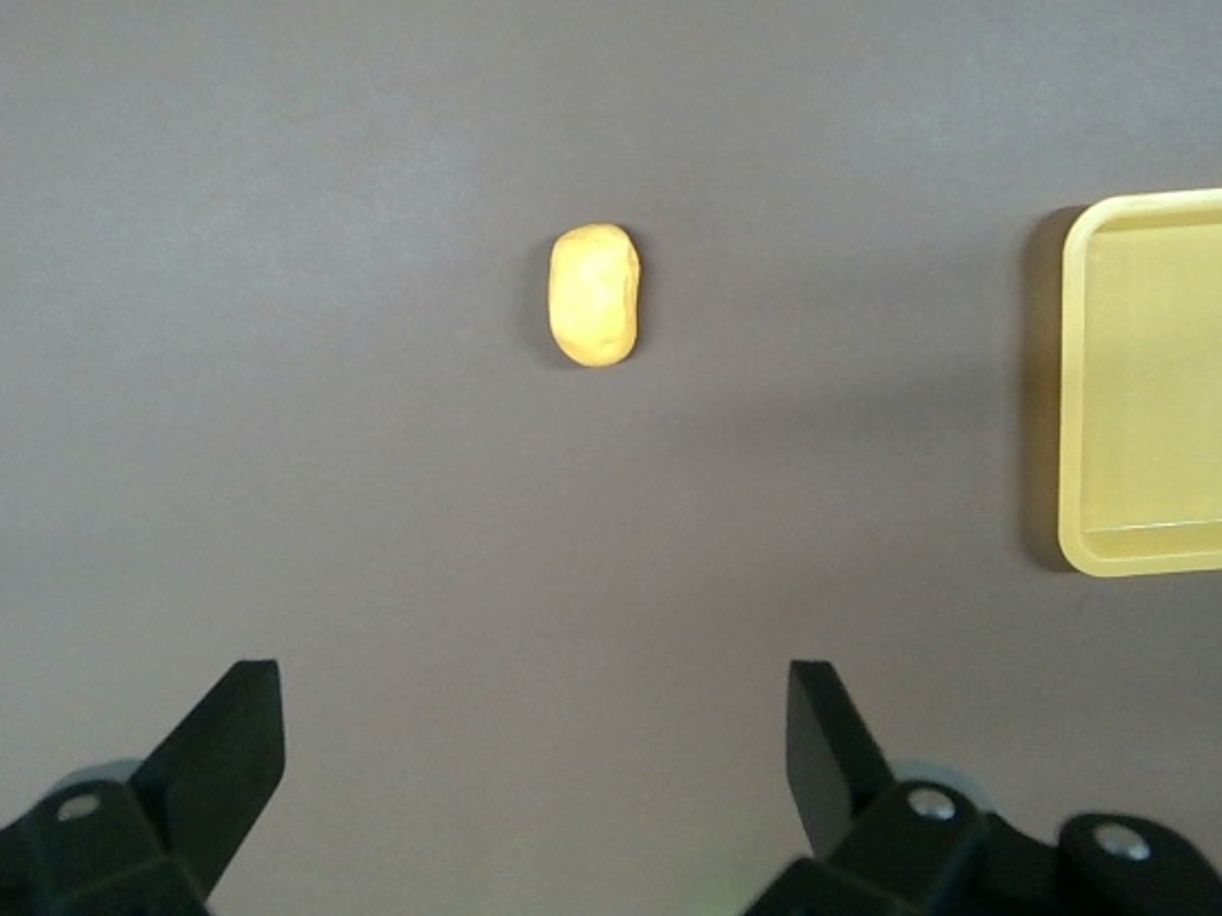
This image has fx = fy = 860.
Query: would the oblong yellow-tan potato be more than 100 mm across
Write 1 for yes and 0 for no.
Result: 0
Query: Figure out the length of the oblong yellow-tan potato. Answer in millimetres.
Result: 93 mm
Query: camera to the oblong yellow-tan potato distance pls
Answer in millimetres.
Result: 547 mm
